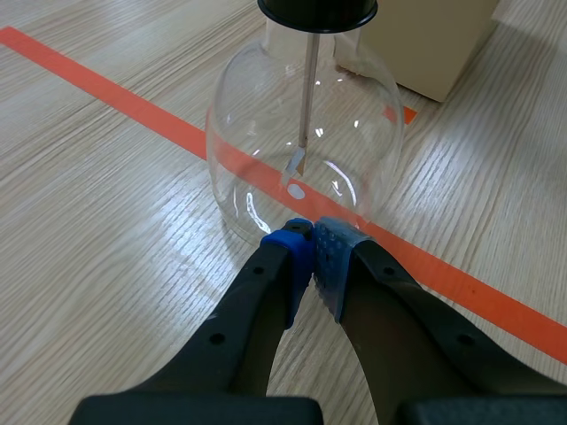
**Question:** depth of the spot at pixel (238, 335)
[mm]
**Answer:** 70 millimetres.

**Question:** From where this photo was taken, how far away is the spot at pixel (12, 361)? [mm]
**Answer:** 153 millimetres.

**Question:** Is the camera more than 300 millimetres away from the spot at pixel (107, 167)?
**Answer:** No.

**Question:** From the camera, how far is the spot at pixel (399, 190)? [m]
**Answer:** 0.223 metres.

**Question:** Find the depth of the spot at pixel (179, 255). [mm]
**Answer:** 187 millimetres.

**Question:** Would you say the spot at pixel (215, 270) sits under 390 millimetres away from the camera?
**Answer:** Yes.

